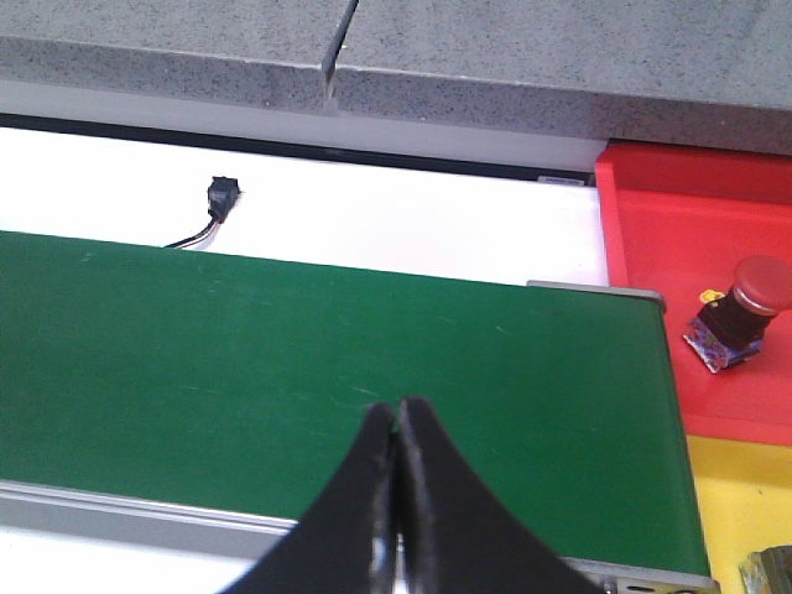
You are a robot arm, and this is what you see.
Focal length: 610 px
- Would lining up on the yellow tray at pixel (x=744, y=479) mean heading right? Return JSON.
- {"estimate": true}
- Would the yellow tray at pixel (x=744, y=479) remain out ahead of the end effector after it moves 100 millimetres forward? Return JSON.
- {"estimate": true}
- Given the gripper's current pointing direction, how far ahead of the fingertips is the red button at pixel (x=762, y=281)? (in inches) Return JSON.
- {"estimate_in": 9.1}
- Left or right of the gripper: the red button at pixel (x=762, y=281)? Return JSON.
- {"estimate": "right"}
